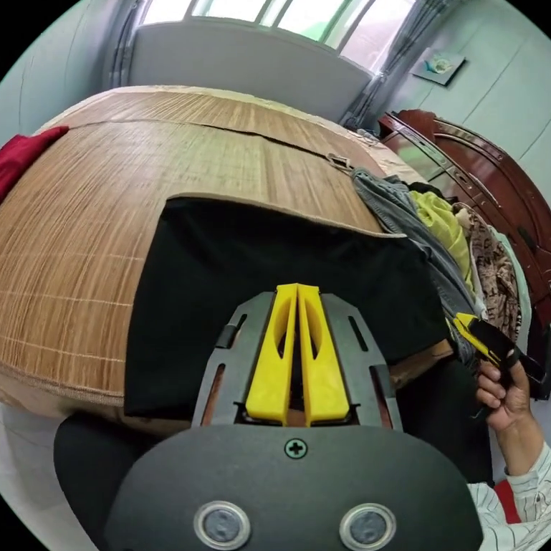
**Question:** Depth to the spot at 231,282, please. (Unit: m) Leave out the unit.
**Answer:** 0.317

**Question:** Compare the depth of the spot at 130,410 and the spot at 444,381; which is closer to the camera?
**Answer:** spot at 130,410

**Question:** Does the camera see the spot at 172,333 at a greater distance than the spot at 271,128?
**Answer:** no

**Question:** Roughly how far is the spot at 231,282 from the spot at 271,128 in the actual scene in m? Leave out the unit.
**Answer:** 0.918

